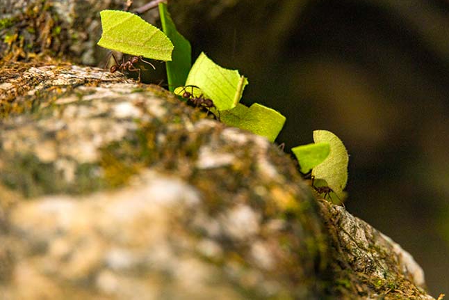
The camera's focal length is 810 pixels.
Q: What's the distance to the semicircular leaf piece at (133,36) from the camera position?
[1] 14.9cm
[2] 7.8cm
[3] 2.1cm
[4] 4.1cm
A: 1
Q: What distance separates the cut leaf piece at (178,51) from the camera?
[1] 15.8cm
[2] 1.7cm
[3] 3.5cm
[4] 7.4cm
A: 1
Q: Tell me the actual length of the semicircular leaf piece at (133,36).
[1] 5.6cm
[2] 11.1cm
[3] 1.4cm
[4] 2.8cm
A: 3
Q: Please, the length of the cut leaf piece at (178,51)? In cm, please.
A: 1.6cm
